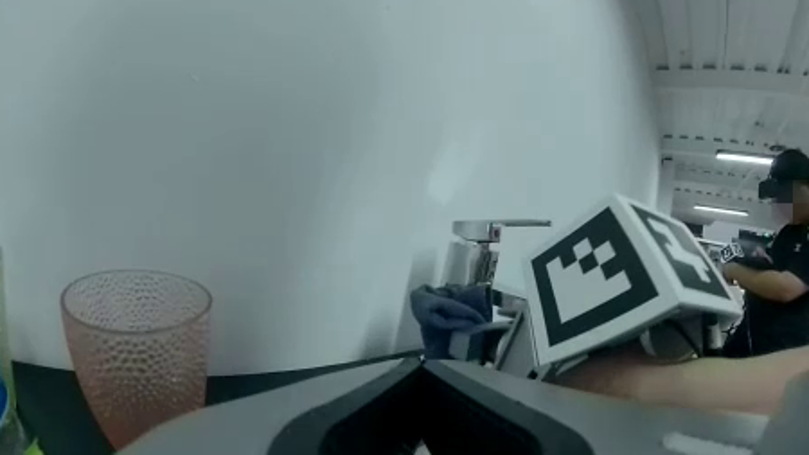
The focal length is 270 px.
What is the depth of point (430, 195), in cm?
32.6
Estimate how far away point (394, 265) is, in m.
0.307
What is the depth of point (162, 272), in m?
0.157
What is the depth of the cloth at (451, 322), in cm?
25.5
